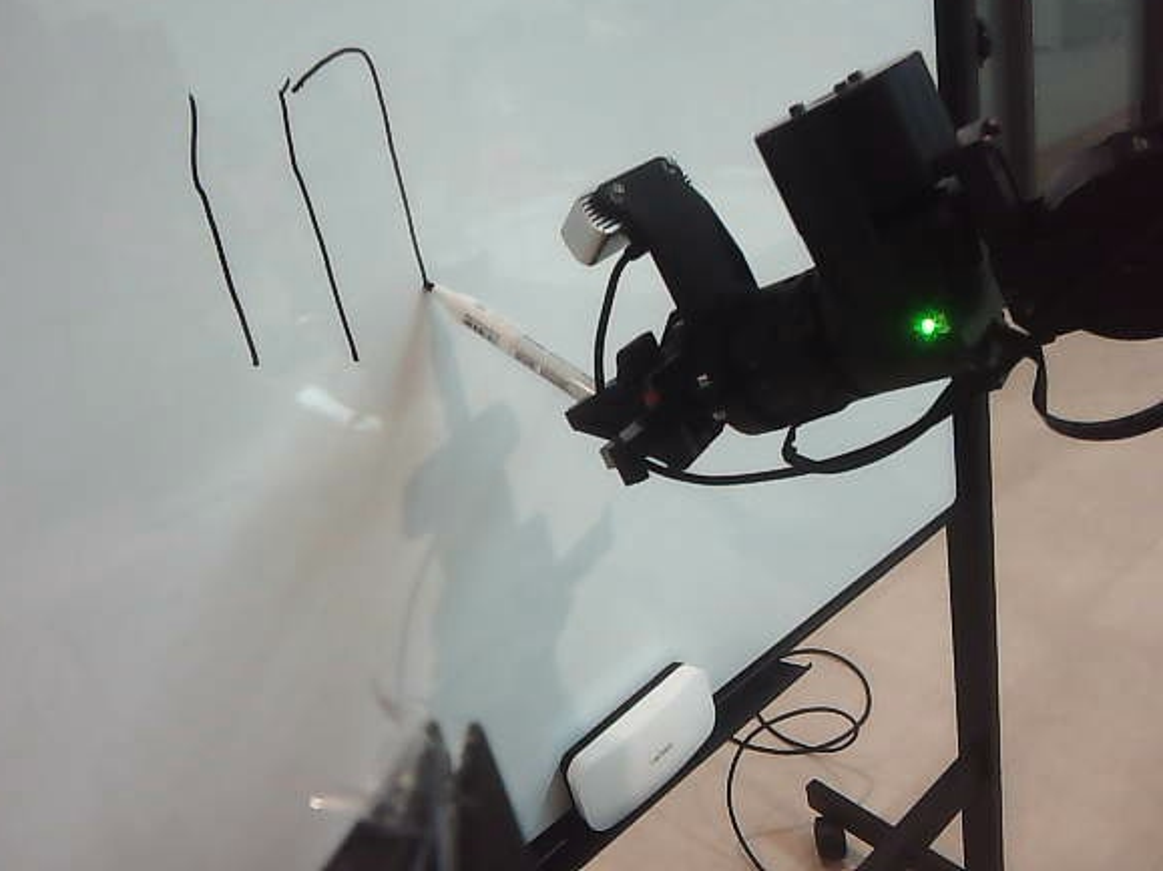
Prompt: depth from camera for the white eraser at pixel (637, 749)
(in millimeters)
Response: 636 mm from the camera.

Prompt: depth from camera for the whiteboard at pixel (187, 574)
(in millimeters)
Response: 450 mm from the camera.

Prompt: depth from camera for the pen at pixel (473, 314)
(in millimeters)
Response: 511 mm from the camera.

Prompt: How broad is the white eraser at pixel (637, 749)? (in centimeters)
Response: Approximately 6.4 cm.

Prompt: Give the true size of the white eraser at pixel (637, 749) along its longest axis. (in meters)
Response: I'd say 0.131 m.

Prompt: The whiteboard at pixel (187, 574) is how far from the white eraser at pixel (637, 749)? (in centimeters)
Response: Around 34.4 cm, point to point.

